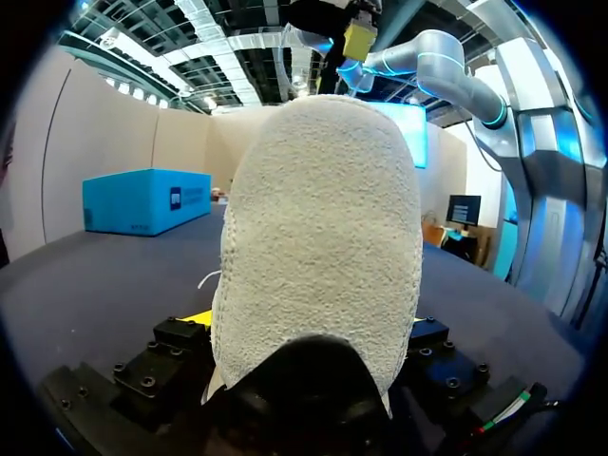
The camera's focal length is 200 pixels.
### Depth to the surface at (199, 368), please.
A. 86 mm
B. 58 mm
B

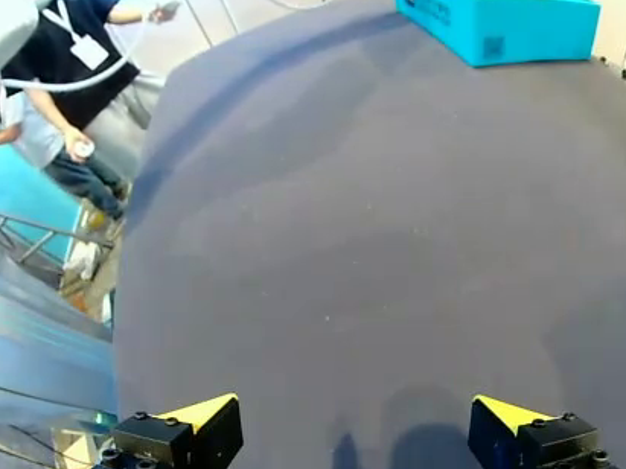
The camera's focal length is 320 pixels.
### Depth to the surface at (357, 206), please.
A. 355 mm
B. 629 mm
A

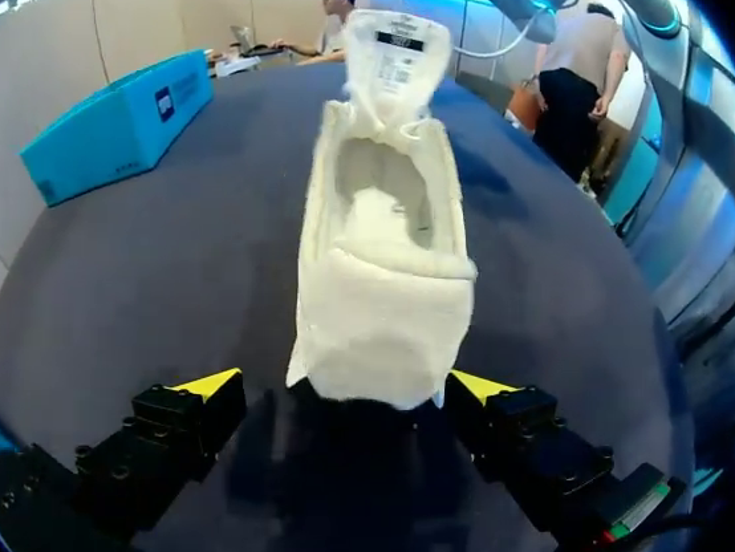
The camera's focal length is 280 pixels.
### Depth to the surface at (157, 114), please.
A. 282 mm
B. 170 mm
A

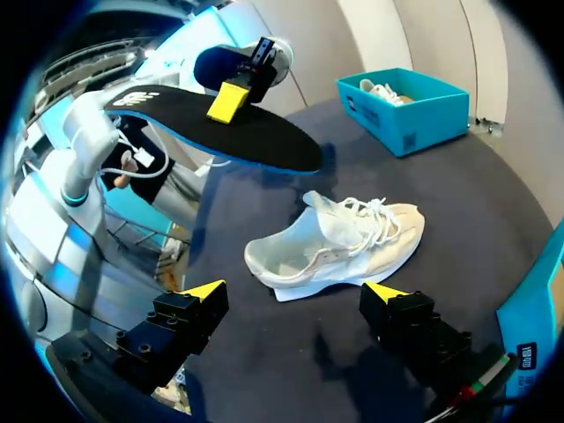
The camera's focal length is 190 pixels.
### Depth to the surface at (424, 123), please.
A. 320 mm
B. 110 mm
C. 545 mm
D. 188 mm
A

